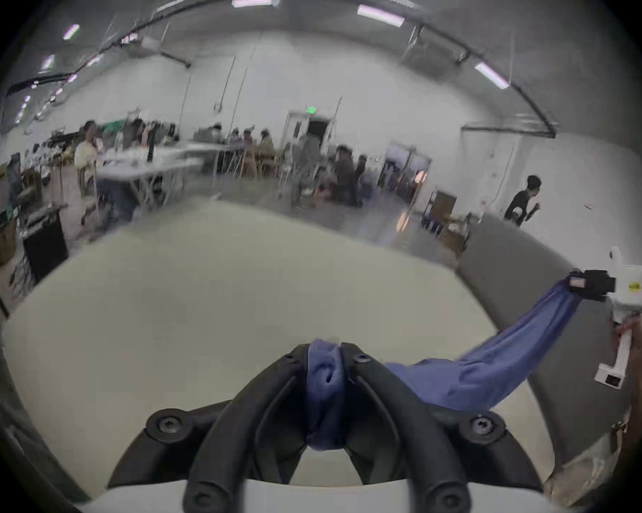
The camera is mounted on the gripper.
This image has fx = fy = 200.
Point <298, 104> appears at a camera distance of 527.9 centimetres.
Point <478, 272> appears at a camera distance of 102.6 centimetres.
Point <442, 347> appears at a camera distance of 58.8 centimetres.
Point <433, 343> appears at a camera distance of 59.9 centimetres.
Point <285, 85> appears at a camera distance of 493.6 centimetres.
Point <283, 257> appears at a camera distance of 83.4 centimetres.
